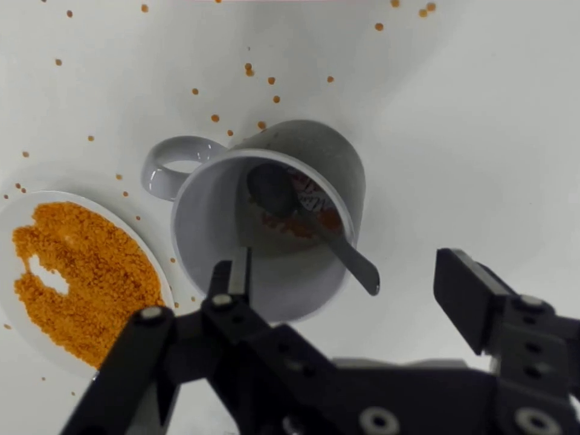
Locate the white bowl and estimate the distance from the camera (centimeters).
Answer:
(0, 260), 35.8 centimeters

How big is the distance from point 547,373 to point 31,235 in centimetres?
37.7

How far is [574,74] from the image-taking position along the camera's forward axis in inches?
8.84

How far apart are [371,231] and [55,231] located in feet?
0.854

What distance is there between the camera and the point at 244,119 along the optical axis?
0.896 feet

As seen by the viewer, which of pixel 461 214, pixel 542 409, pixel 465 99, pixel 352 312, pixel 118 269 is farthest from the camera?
pixel 118 269

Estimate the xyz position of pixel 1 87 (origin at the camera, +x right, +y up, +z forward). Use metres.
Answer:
(-0.225, 0.102, 0.308)

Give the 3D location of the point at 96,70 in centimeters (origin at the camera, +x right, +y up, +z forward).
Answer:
(-13.8, 10.5, 28.5)

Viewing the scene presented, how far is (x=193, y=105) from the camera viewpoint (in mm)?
278

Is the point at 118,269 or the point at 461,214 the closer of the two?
the point at 461,214

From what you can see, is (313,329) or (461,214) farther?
(313,329)

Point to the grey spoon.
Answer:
[331, 239]

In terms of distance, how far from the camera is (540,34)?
222mm

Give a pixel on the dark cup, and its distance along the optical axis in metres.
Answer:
(206,233), 0.221 metres

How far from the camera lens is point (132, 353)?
0.309ft

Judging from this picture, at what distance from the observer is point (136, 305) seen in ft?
1.102

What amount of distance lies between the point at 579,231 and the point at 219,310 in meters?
0.233

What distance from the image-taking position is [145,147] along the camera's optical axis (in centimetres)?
29.8

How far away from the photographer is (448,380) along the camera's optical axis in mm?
85

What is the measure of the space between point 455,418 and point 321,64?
0.217 metres
